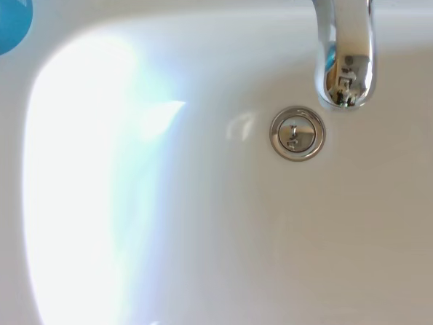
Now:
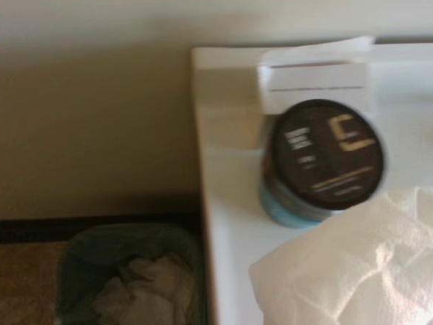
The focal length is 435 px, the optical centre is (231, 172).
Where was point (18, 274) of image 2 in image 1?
out of view
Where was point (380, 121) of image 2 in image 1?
out of view
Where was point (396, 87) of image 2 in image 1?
out of view
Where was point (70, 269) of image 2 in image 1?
out of view
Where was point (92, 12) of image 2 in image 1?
out of view
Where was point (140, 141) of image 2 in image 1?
out of view
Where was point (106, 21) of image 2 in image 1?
out of view
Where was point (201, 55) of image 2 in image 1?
out of view
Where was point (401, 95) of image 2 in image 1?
out of view
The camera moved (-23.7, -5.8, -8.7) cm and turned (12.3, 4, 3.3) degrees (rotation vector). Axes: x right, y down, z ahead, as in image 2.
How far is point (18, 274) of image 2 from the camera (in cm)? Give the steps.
Same point in image 1: out of view, so can't triangulate
Depth by eye ≈ 120.7 cm
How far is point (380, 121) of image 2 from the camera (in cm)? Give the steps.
Same point in image 1: out of view, so can't triangulate
Depth by eye ≈ 47.1 cm
